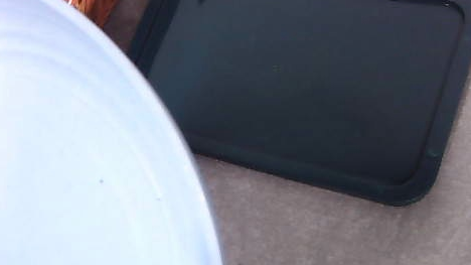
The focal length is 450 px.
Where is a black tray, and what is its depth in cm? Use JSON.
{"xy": [315, 81], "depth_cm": 34.4}
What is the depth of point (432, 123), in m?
0.307
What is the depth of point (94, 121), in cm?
14.6
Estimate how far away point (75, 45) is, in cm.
13.7
